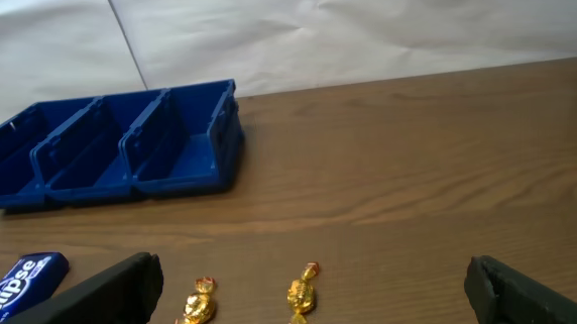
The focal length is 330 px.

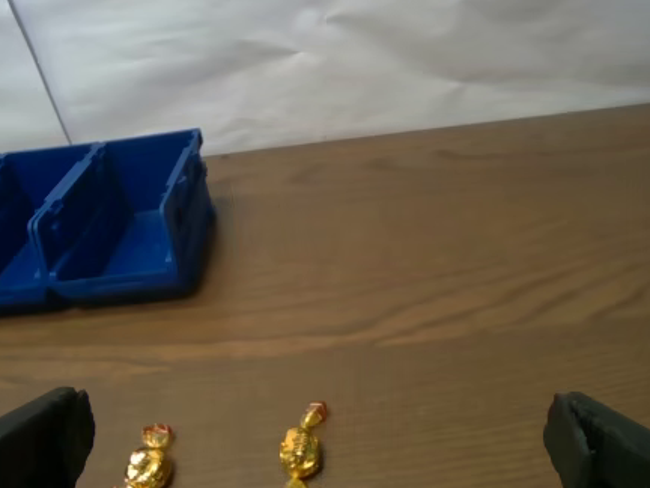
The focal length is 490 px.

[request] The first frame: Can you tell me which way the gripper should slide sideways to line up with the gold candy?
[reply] left
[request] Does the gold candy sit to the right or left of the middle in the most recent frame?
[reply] left
